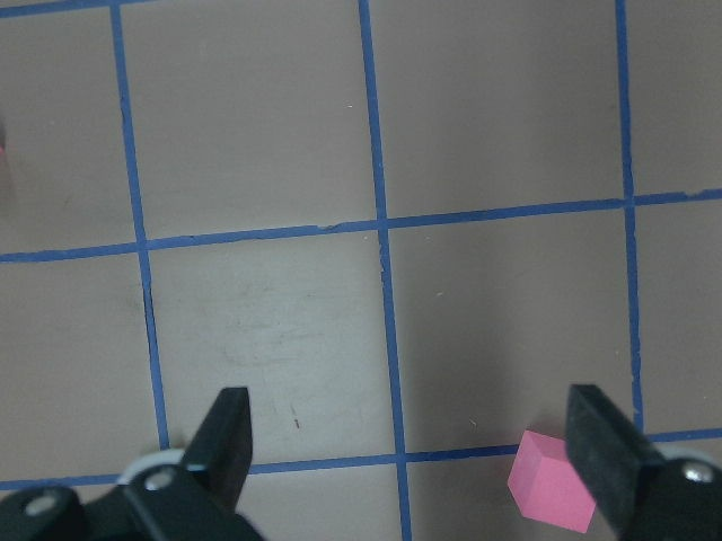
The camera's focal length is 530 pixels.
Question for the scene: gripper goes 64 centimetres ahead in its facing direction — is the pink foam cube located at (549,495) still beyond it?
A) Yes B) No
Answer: B)
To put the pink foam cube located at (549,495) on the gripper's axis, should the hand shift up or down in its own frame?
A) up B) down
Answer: B)
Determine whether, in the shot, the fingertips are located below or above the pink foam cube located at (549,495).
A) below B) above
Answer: B)
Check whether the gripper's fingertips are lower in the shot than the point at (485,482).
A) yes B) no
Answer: B)
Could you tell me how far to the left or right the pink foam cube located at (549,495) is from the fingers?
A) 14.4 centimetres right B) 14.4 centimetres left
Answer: A)
